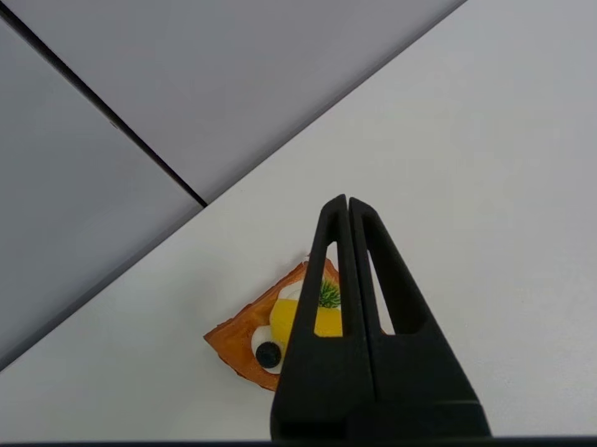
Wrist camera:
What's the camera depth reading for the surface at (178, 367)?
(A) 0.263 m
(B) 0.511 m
A

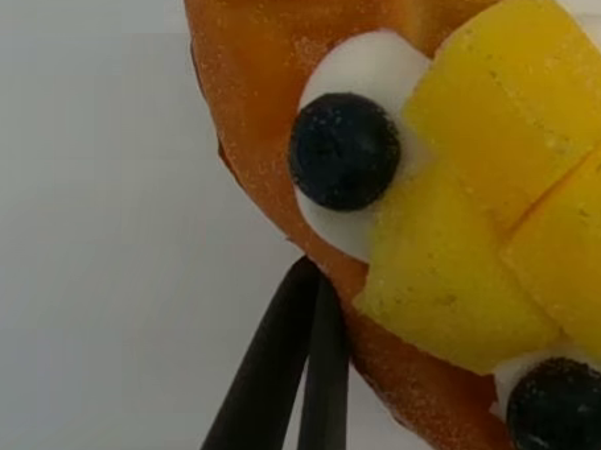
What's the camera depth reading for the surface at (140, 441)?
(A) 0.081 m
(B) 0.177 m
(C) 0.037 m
B

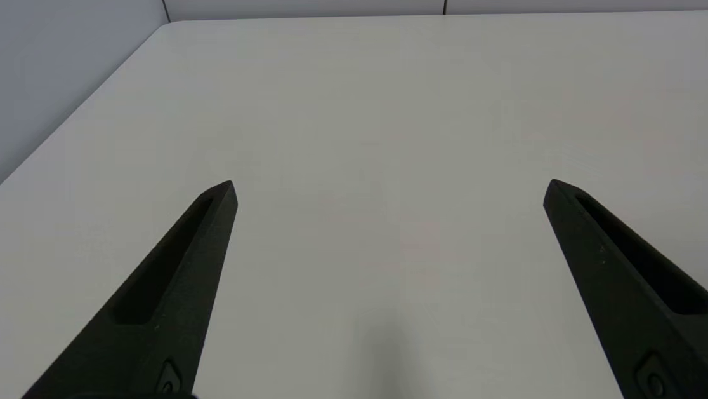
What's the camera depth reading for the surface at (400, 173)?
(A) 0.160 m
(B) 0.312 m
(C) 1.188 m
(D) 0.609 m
B

